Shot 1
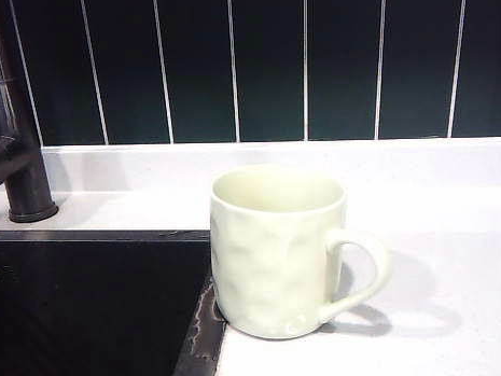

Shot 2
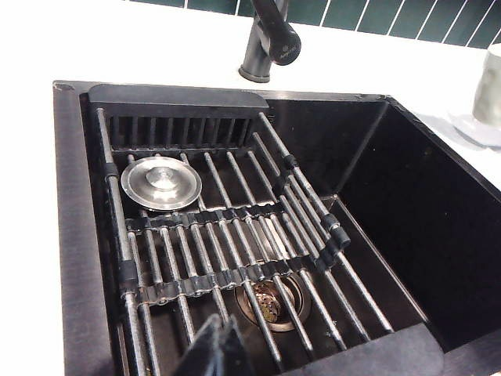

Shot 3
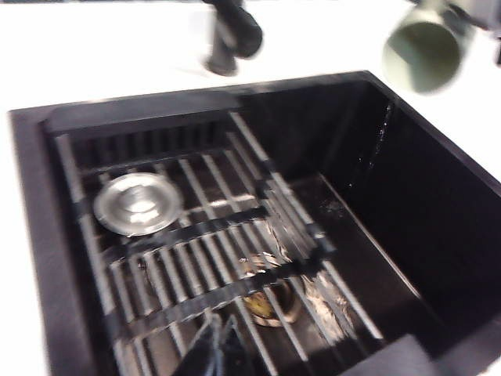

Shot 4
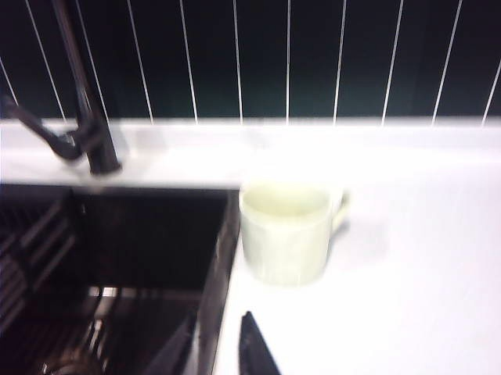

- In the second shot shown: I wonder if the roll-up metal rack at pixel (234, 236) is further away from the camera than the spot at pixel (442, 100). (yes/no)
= No.
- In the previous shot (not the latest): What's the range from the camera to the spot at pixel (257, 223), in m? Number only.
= 0.415
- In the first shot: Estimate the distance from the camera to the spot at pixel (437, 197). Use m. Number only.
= 0.530
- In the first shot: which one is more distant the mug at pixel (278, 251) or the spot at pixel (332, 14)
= spot at pixel (332, 14)
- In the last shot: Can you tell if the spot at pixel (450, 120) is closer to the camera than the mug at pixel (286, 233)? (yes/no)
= No.
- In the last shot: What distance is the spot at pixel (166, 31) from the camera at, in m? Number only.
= 0.537
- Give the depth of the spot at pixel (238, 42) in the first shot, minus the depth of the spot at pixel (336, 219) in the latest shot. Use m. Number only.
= 0.161
